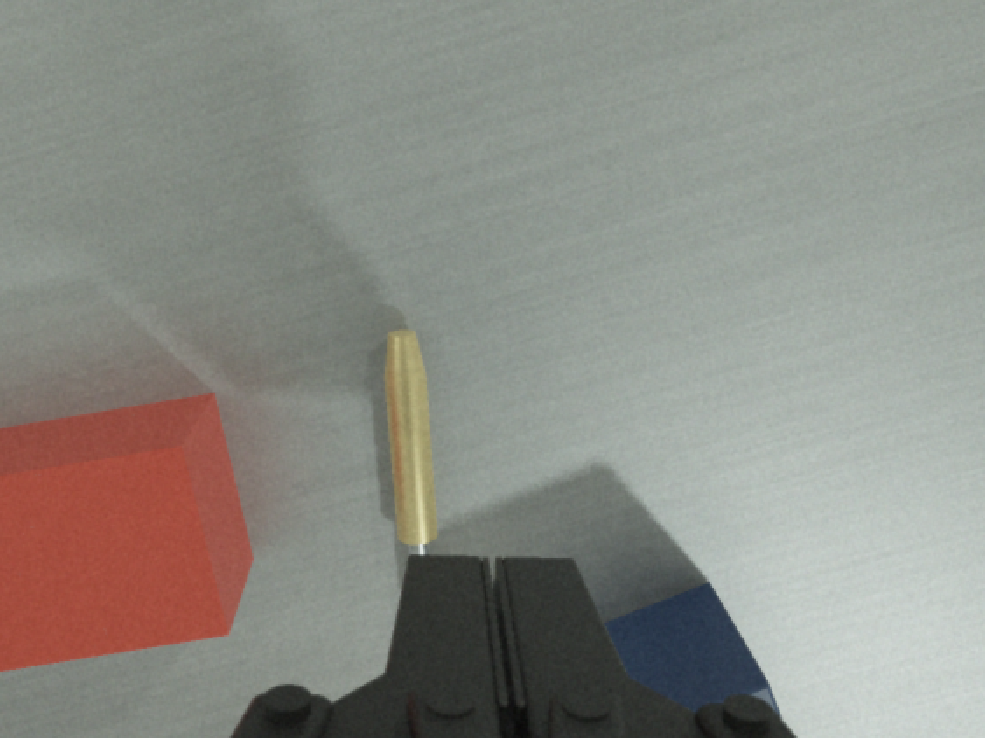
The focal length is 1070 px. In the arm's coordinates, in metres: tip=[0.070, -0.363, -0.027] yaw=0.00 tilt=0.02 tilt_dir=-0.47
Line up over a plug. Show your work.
Plug: at (410, 441)
Spot straight below the gripper: (472, 502)
Gap right in the picture ≈ -0.010 m
Gap up in the picture ≈ 0.013 m
Picture right, in the arm's axes = (cos(yaw), sin(yaw)) = (cos(0.00), sin(0.00)) = (1.000, 0.000)
Picture up, in the arm's axes = (-sin(yaw), cos(yaw)) = (0.000, 1.000)
Move = gap right × picture right + gap up × picture up = -0.010 × (1.000, 0.000) + 0.013 × (0.000, 1.000) = (-0.010, 0.013) m
New position = tip + move = (0.070, -0.363) + (-0.010, 0.013) = (0.060, -0.350) m
Distance to move = √((-0.010)² + 0.013²) = 0.016 m
Lined up already (within 0.02 m)? 0.016 < 0.02, so yes
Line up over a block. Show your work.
Block: at (42, 543)
Spot straight below the gripper: (472, 502)
Gap right in the picture ≈ -0.062 m
Gap up in the picture ≈ 0.003 m
Picture right, in the arm's axes = (cos(yaw), sin(yaw)) = (cos(0.00), sin(0.00)) = (1.000, 0.000)
Picture up, in the arm's axes = (-sin(yaw), cos(yaw)) = (0.000, 1.000)
Move = gap right × picture right + gap up × picture up = -0.062 × (1.000, 0.000) + 0.003 × (0.000, 1.000) = (-0.062, 0.003) m
New position = tip + move = (0.070, -0.363) + (-0.062, 0.003) = (0.008, -0.360) m
Distance to move = √((-0.062)² + 0.003²) = 0.062 m
Lined up already (within 0.02 m)? 0.062 ≥ 0.02, so no
